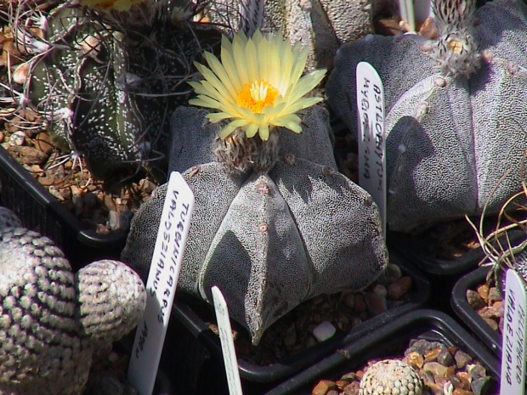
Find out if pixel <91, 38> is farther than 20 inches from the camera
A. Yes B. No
A.
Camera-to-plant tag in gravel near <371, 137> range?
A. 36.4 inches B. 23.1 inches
B.
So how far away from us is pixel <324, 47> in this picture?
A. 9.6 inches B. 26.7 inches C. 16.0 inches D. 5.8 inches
B.
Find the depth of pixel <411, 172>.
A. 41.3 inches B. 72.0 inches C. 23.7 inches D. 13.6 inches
C.
